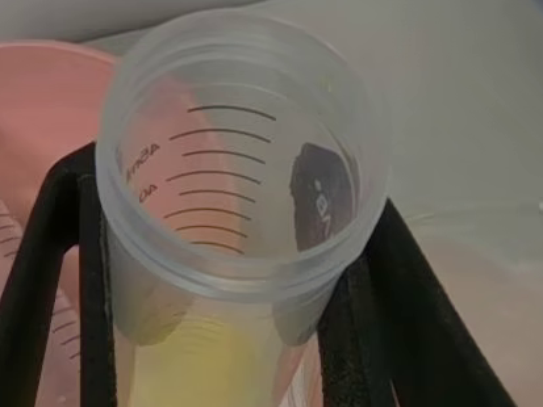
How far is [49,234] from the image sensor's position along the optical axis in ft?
0.35

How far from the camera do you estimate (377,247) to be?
109mm

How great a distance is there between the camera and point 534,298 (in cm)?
20.9

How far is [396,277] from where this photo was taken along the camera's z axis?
104 millimetres

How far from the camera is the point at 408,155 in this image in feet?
1.11

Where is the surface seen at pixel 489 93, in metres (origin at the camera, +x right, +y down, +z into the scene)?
(0.084, -0.043, 0.352)

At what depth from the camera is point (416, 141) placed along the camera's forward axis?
340 mm

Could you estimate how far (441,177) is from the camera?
331mm

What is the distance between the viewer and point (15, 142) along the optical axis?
290mm

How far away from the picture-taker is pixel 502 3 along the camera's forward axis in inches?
14.84

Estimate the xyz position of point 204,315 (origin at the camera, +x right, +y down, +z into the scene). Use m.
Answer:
(-0.008, 0.014, 0.102)

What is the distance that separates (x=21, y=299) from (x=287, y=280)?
3.0 centimetres

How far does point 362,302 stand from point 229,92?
36 millimetres

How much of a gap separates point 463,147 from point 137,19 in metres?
0.15

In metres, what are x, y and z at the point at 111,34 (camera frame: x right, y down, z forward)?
(-0.072, -0.075, 0.372)
